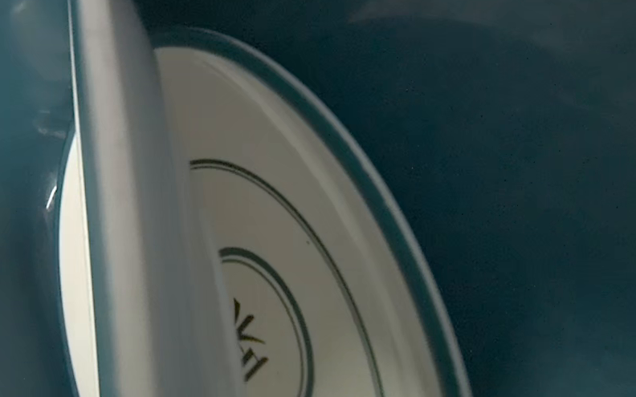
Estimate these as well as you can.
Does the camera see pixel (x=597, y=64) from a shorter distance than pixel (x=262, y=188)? yes
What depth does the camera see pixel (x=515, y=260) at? 117 mm
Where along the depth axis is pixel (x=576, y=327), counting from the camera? 112 mm
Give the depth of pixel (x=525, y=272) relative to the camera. 116 mm
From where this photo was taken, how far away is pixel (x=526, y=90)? 110 mm
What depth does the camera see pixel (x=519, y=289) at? 118 mm
